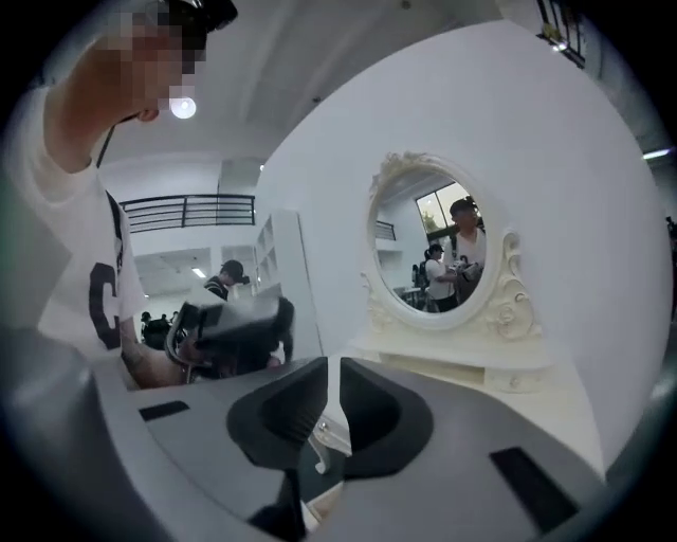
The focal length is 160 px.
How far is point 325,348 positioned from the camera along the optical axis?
127.0 cm

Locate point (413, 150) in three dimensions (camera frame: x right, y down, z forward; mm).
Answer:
(284, -468, 464)

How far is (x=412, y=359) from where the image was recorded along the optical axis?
0.595 m

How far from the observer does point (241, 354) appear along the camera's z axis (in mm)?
123

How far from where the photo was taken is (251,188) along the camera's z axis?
3133mm

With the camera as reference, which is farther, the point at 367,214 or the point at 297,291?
the point at 297,291

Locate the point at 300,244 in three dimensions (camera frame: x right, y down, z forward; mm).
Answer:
(-303, -289, 1341)

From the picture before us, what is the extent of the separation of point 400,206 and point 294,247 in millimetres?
933

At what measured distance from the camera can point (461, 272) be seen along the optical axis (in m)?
0.456

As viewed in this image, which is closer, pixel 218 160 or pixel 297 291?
pixel 297 291

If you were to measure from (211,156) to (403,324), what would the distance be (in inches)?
192.18

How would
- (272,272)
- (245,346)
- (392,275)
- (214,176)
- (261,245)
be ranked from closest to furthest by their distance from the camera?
(245,346)
(392,275)
(272,272)
(261,245)
(214,176)

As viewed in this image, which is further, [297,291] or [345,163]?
[297,291]

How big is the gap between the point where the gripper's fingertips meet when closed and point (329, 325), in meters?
1.106

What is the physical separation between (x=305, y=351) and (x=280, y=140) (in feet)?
16.003

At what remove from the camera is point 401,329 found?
2.089 ft

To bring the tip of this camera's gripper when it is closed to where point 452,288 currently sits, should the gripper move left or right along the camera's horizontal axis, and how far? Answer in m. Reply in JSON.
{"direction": "right", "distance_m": 0.414}

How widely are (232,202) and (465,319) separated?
3.944 m

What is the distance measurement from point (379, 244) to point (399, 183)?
27.9cm

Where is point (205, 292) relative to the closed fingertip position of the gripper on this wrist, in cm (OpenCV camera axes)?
(-16.7, -3.3, 7.2)

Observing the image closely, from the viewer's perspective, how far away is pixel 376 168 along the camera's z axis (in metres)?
0.649

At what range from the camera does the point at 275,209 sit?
1256 millimetres

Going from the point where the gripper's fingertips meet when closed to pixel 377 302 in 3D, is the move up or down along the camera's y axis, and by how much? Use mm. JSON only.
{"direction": "down", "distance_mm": 62}

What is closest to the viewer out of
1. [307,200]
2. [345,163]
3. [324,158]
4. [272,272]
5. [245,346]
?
[245,346]

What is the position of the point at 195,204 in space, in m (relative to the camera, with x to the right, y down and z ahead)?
(-2.817, -1.458, 2.415)

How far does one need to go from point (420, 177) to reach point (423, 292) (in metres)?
0.446

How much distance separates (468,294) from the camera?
1.440 ft
